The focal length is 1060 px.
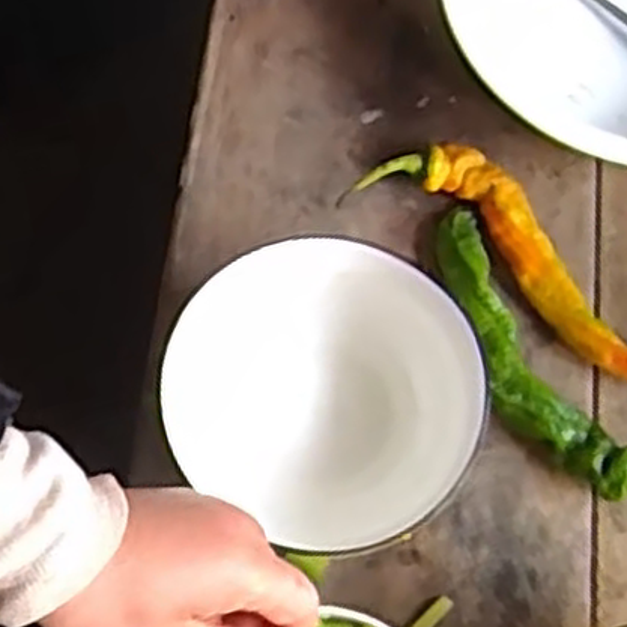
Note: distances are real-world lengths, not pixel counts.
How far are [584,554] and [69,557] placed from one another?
30.0 cm

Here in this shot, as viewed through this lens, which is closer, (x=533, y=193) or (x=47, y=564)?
(x=47, y=564)

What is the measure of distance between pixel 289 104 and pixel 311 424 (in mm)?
192

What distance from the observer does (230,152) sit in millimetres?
617

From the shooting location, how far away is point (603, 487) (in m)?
0.55

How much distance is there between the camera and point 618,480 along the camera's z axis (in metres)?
0.54

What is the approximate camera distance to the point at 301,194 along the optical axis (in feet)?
2.00

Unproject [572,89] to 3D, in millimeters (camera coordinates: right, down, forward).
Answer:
(150, -130, 615)

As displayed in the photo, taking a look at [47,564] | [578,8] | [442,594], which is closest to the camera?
[47,564]

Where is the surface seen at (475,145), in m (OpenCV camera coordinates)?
(0.095, -0.099, 0.620)

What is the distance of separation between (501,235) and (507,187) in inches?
1.06

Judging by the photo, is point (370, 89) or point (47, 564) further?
point (370, 89)

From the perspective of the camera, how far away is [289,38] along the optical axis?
0.64 m

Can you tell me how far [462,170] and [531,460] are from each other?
0.535 feet

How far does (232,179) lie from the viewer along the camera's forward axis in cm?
61.3

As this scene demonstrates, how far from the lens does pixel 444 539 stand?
1.869 ft

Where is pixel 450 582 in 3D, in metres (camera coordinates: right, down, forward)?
(0.072, 0.141, 0.564)

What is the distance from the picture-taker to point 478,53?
1.901 ft

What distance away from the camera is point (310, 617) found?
1.413ft

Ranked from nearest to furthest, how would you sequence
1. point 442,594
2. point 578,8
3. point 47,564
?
point 47,564
point 442,594
point 578,8

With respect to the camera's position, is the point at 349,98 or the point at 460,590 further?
the point at 349,98

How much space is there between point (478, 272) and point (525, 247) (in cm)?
3.0
